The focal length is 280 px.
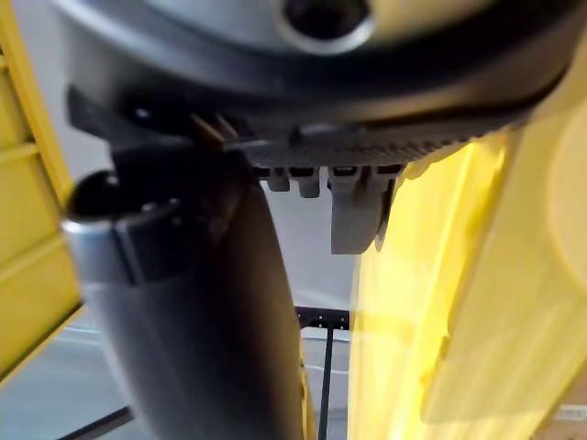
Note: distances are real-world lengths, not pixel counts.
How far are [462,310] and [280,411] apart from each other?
6.2cm

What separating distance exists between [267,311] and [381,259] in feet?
0.336

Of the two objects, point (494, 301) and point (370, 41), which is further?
point (494, 301)

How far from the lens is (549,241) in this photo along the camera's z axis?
69 mm

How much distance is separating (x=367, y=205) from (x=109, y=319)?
10.5cm

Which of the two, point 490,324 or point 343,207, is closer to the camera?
point 490,324

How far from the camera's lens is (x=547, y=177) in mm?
62

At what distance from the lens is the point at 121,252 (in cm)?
5.0

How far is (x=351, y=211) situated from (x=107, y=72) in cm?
10.3

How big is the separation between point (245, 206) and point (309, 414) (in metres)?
0.087

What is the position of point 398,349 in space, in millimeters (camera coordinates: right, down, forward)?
(45, 57, 128)

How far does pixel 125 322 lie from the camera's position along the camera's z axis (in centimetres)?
6.2

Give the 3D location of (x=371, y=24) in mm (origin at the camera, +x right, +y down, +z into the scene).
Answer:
(12, -33, 46)

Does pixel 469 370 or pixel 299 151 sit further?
pixel 469 370

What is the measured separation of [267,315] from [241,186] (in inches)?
1.50

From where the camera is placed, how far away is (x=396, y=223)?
0.112 m

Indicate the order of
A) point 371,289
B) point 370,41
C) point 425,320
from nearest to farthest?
point 370,41 → point 425,320 → point 371,289

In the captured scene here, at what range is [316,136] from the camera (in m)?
0.056

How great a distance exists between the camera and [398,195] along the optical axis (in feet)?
0.397

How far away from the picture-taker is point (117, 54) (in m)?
0.047

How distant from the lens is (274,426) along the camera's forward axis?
0.070 meters

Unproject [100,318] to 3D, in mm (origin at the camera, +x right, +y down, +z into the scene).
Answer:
(-44, 20, 61)

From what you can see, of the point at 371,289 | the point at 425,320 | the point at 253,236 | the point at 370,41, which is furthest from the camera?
the point at 371,289
